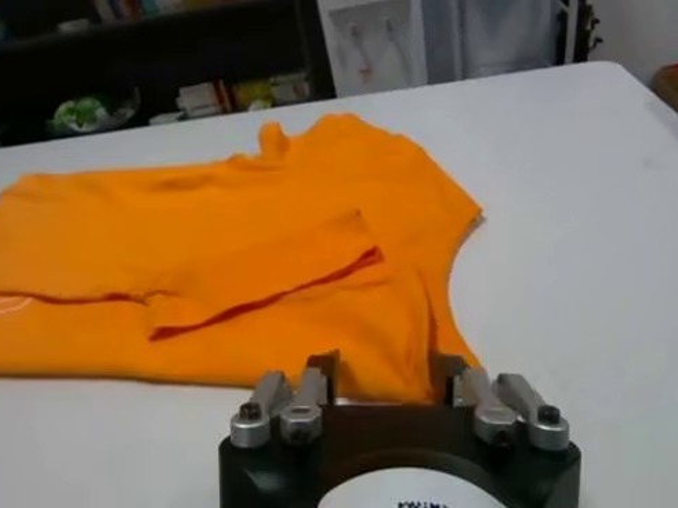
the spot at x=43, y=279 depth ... 15 inches
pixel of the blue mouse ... not visible
